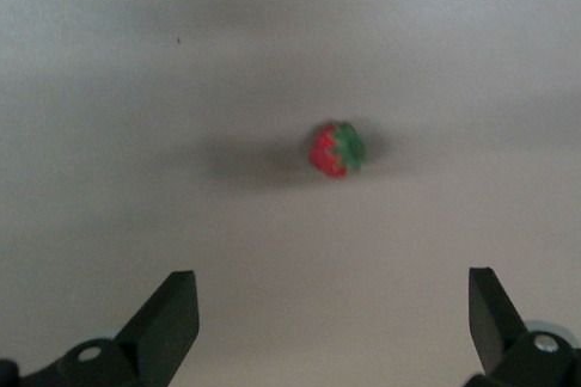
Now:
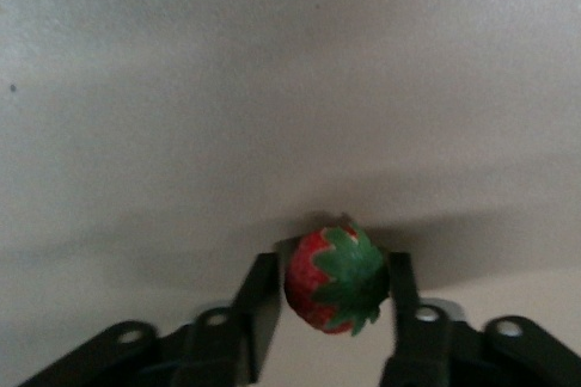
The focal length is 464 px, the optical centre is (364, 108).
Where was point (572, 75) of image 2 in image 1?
[465, 51]
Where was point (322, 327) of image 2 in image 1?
[331, 173]
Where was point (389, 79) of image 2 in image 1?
[374, 46]
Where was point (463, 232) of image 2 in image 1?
[408, 133]
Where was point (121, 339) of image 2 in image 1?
on the gripper
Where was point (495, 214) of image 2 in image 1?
[425, 124]
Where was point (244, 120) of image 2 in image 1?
[299, 62]
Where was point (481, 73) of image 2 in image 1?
[420, 47]
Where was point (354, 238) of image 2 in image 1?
[351, 128]
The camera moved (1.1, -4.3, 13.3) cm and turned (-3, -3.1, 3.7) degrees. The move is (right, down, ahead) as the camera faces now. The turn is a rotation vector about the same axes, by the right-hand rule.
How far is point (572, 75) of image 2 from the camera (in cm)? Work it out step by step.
Match in image 1: (465, 51)
Lens distortion: small
Corrected for the turn = (465, 51) rotated by (3, 3.1, -3.7) degrees = (488, 18)
Shift in x = 488 − 572 = -84 px
Pixels from centre = 488 − 364 = 124 px
Depth = (focal length × move right − pixels from centre × move ahead) ÷ shift = (464 × 1.1 − 124 × 13.3) ÷ (-84) = (510.4 − 1649.2) ÷ (-84) = -1138.8 ÷ (-84) = 13.6 cm
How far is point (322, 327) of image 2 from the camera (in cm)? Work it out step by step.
Match in image 1: (331, 173)
Lens distortion: small
Corrected for the turn = (331, 173) rotated by (3, 3.1, -3.7) degrees = (360, 149)
Shift in y = 149 − 327 = -178 px
Pixels from centre = 149 − 108 = 41 px
Depth = (focal length × move down − pixels from centre × move ahead) ÷ shift = (464 × (-4.3) − 41 × 13.3) ÷ (-178) = (-1995.2 − 545.3) ÷ (-178) = -2540.5 ÷ (-178) = 14.3 cm
